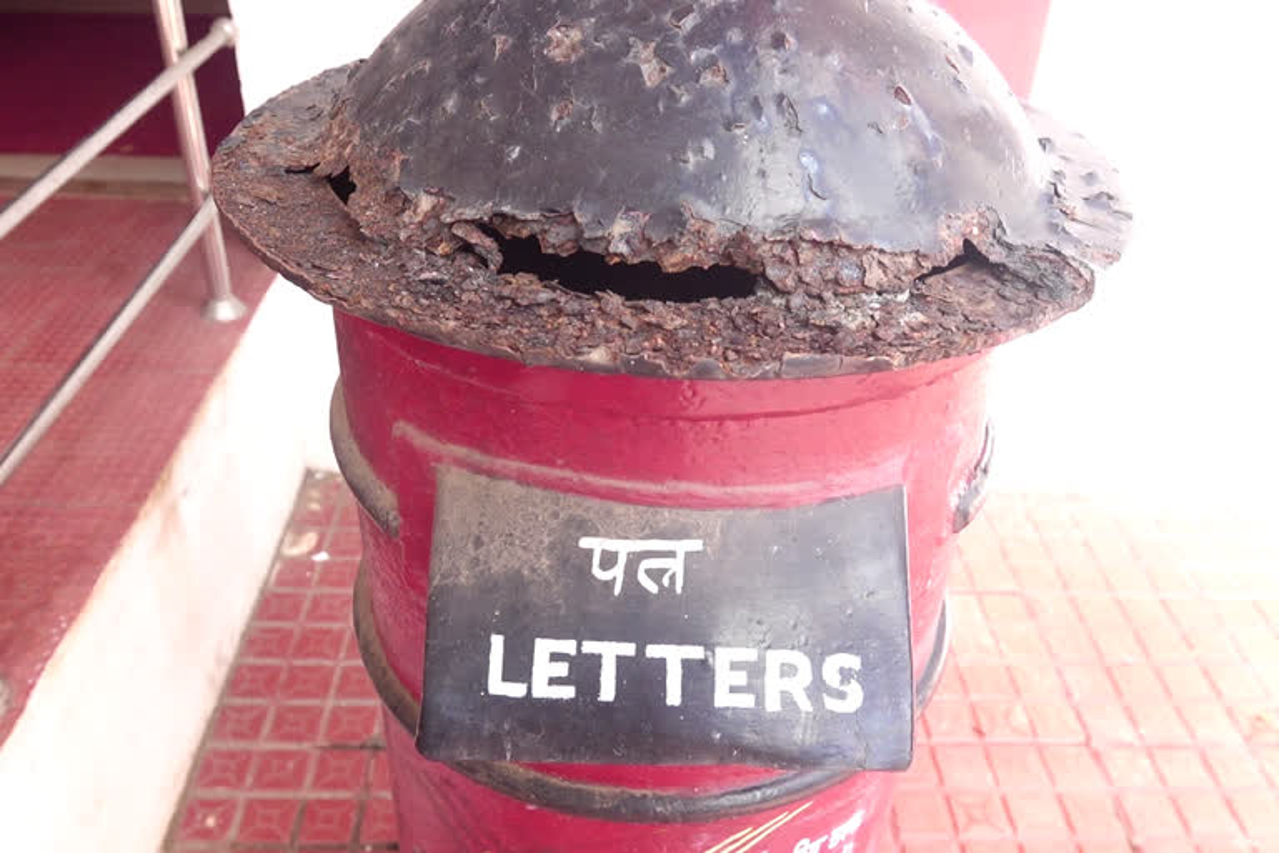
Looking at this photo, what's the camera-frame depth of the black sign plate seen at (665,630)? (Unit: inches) About 30.4 in.
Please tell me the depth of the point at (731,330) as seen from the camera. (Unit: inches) Maybe 28.0 in.
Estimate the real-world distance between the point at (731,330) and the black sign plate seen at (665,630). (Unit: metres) Straight line: 0.167 m.
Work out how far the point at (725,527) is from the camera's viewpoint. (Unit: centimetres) I'd say 78.1 cm.
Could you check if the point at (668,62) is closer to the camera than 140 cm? yes
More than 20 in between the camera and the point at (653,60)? yes
